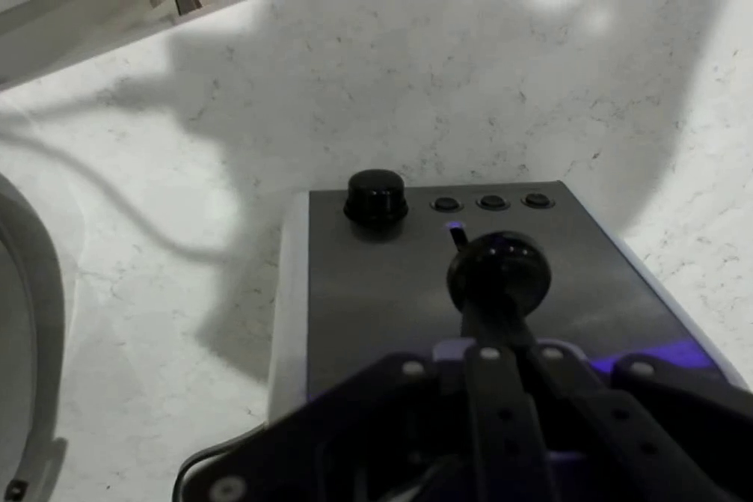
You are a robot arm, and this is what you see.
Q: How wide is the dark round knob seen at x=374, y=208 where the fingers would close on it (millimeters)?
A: That'd be about 25 mm.
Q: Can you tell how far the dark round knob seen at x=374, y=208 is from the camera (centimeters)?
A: The dark round knob seen at x=374, y=208 sits about 23.7 cm away.
